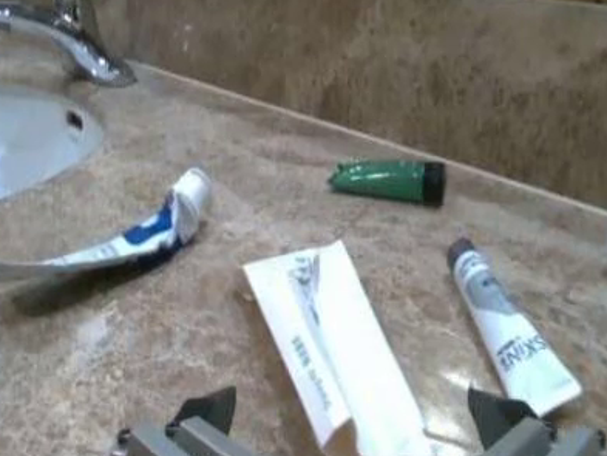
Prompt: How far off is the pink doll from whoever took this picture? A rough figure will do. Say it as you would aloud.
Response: No pink doll in this image.

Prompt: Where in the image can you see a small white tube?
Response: (x=507, y=342)

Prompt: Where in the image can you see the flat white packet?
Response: (x=331, y=348)

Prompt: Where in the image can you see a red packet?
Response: Not in the image.

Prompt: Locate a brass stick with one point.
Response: No brass stick in this image.

